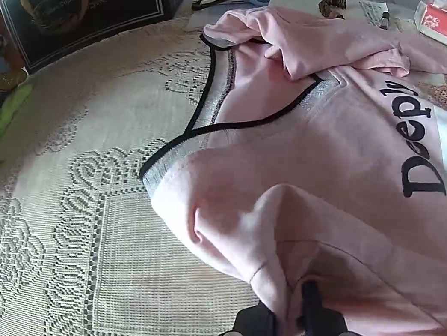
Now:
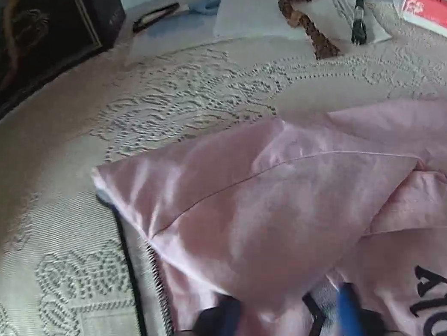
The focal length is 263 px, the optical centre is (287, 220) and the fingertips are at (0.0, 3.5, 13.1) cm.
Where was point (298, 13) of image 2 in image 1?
[335, 13]
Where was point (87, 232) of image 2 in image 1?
[137, 133]
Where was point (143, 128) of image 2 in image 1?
[201, 70]
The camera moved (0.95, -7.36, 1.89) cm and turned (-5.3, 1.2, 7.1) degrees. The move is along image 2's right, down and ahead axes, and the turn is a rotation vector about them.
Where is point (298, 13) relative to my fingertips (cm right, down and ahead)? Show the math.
Same point in image 1: (335, 13)
Lens distortion: too large to triangulate
Estimated depth: about 20.4 cm
Right of the camera: about 1.1 cm
Down from the camera: about -20.7 cm
From the fingertips = (right, down, depth) - fingertips = (1.1, -20.7, 20.4) - (0.0, 3.5, 13.1) = (1.1, -24.2, 7.3) cm
Would the fingertips close on that exact spot? no
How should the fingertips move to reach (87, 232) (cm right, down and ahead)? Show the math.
Same point in image 1: (137, 133)
Lens distortion: too large to triangulate
Estimated depth: about 14.1 cm
Right of the camera: about -13.6 cm
Down from the camera: about 0.8 cm
From the fingertips = (right, down, depth) - fingertips = (-13.6, 0.8, 14.1) - (0.0, 3.5, 13.1) = (-13.6, -2.7, 1.0) cm
Would the fingertips close on that exact spot? no
